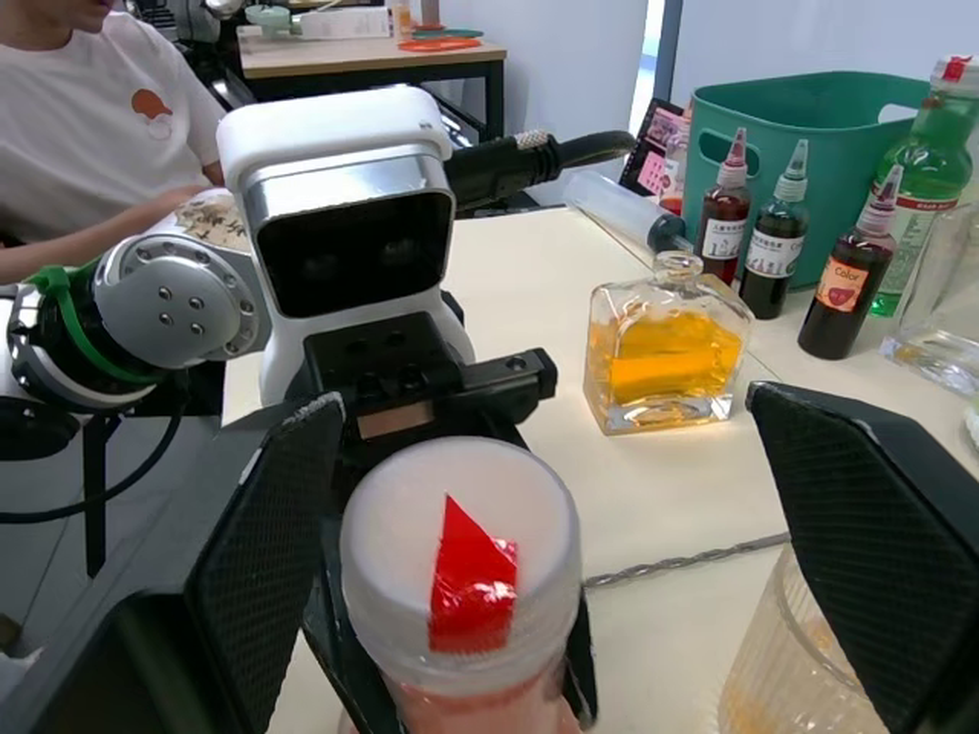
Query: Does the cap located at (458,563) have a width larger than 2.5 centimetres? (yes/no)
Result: yes
